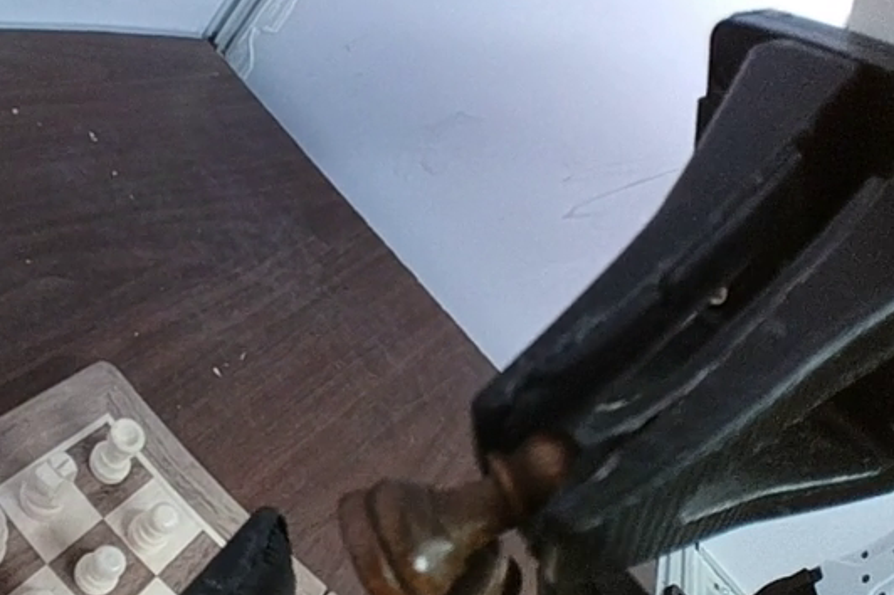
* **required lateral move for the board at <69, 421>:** left
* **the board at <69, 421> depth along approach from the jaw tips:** 3.2 in
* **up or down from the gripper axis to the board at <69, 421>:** down
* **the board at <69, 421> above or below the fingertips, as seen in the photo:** above
